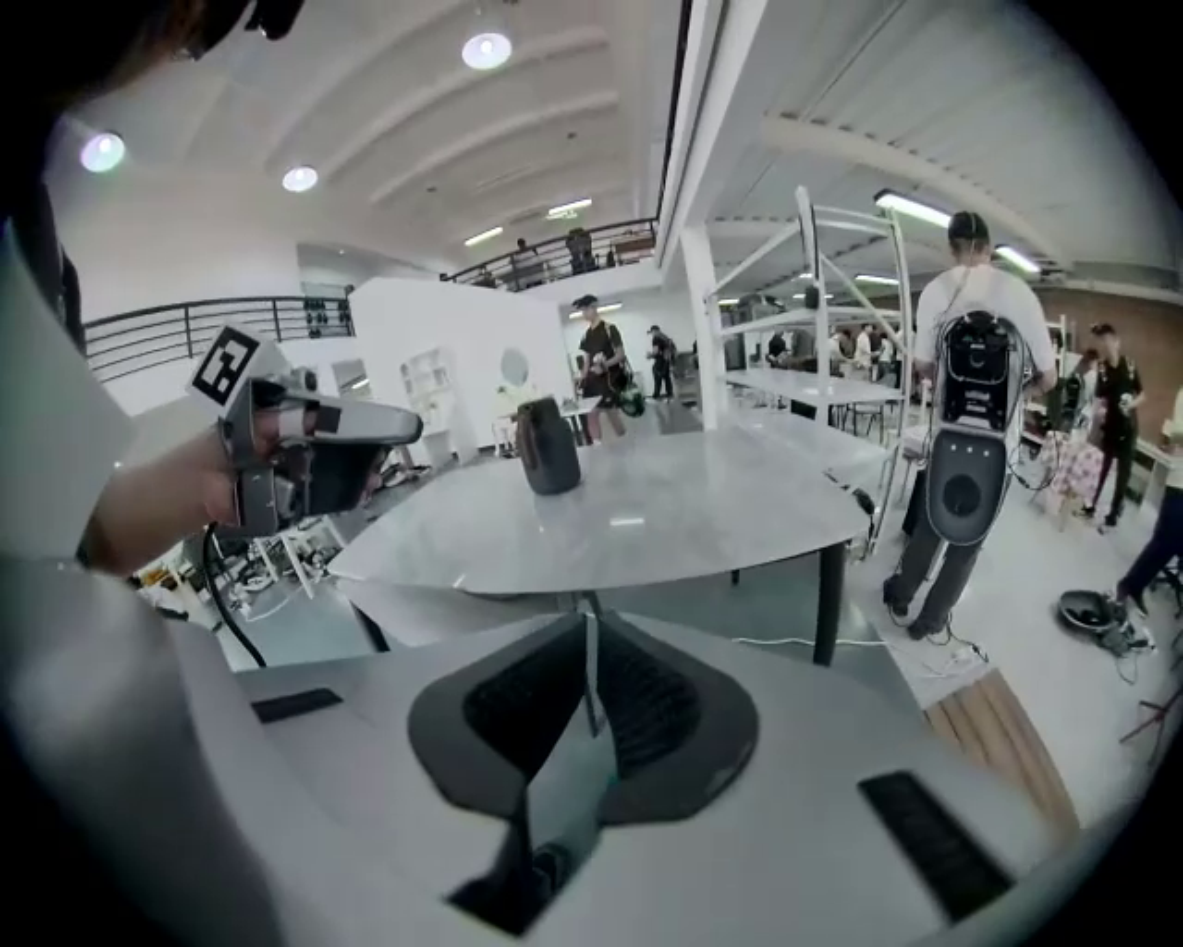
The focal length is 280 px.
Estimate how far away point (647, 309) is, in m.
5.54
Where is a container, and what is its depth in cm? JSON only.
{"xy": [548, 448], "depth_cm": 59.9}
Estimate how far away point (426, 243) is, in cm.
544.5
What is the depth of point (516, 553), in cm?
46.3
